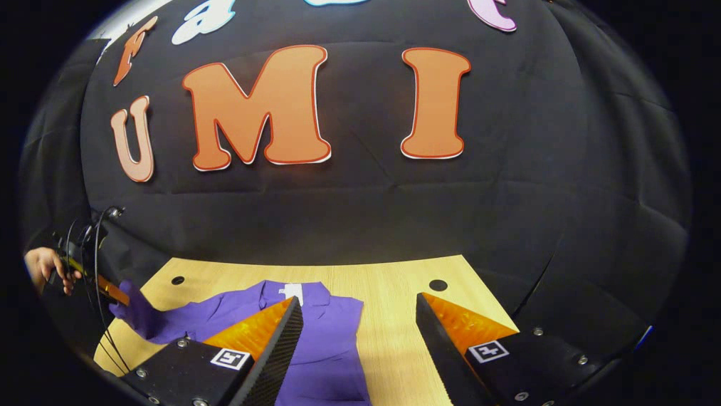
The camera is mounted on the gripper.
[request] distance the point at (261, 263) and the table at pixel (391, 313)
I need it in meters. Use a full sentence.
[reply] In the real scene, the point at (261, 263) and the table at pixel (391, 313) are separated by 0.447 meters, point to point.
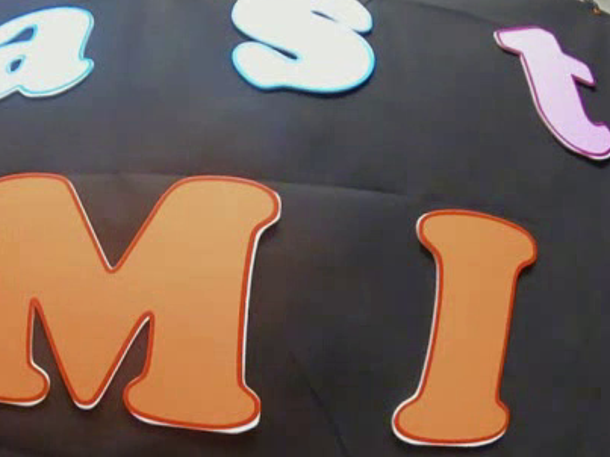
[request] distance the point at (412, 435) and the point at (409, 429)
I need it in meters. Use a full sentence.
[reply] In the real scene, the point at (412, 435) and the point at (409, 429) are separated by 0.009 meters, point to point.
